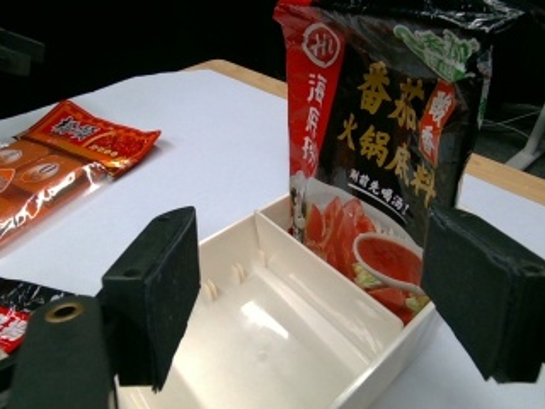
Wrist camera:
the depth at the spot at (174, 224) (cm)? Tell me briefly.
The spot at (174, 224) lies at roughly 8.9 cm from the camera.
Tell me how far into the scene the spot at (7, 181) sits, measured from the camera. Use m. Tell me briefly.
The spot at (7, 181) has a depth from the camera of 0.378 m.
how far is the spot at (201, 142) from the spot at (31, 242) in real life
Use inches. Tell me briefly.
From the spot at (31, 242) to the spot at (201, 142) it is 8.3 in.
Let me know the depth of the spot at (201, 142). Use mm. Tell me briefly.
From the viewpoint of this photo, the spot at (201, 142) is 460 mm away.
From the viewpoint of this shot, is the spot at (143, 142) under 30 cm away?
No.
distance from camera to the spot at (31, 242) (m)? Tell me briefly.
The camera is separated from the spot at (31, 242) by 0.338 m.
